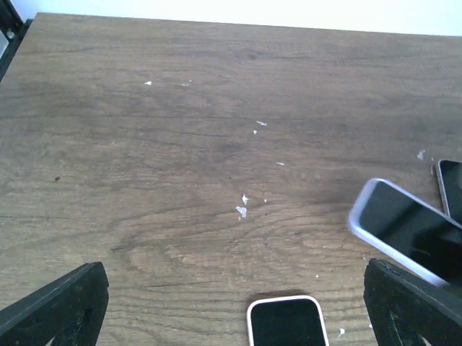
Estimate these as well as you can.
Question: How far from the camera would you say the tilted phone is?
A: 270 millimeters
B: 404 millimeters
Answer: A

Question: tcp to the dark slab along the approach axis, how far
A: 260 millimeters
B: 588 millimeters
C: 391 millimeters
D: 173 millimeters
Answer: A

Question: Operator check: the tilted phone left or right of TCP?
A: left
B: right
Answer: B

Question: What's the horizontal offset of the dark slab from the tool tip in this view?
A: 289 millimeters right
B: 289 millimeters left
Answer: A

